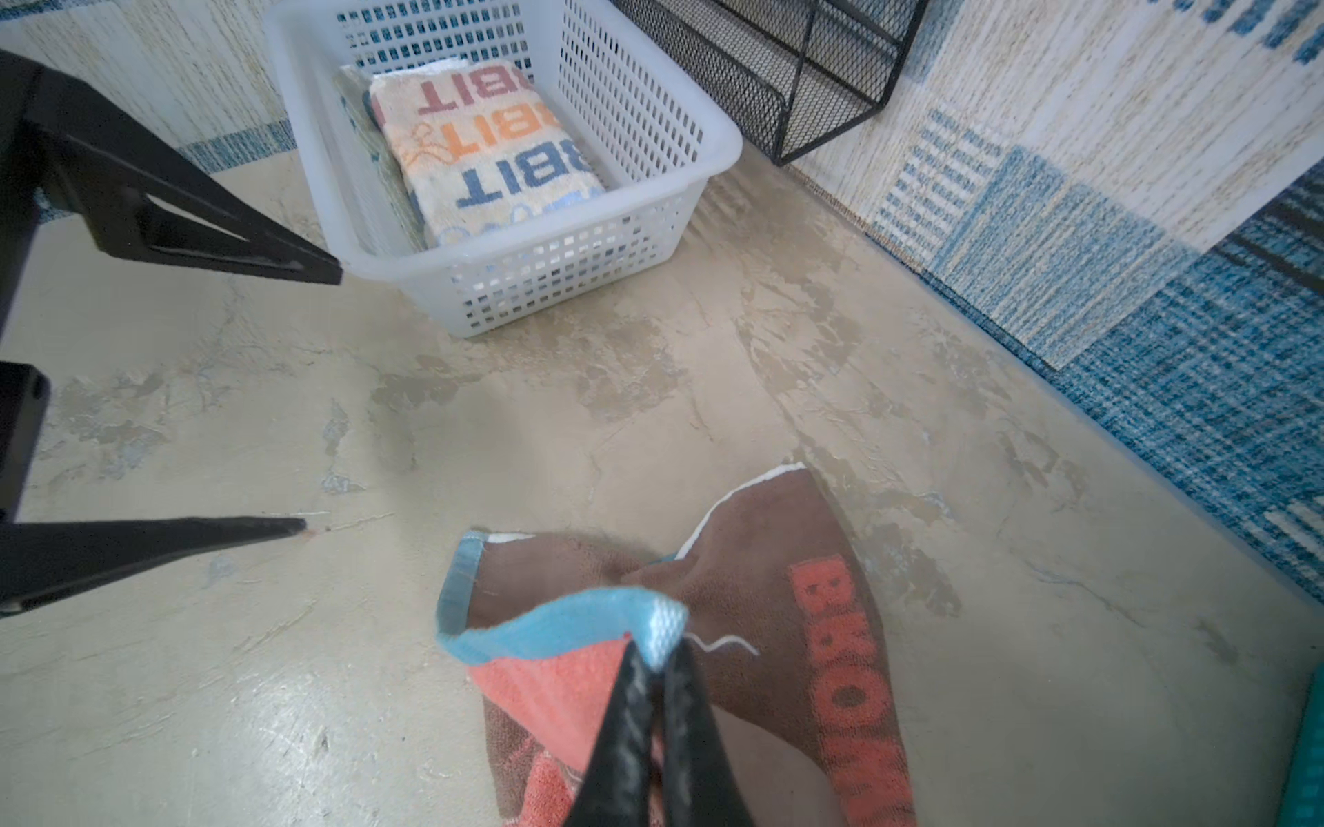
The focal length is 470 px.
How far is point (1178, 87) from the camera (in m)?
0.265
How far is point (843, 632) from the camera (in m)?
0.241
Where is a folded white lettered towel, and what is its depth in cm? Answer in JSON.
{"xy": [495, 149], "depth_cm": 38.3}
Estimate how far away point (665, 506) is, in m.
0.296
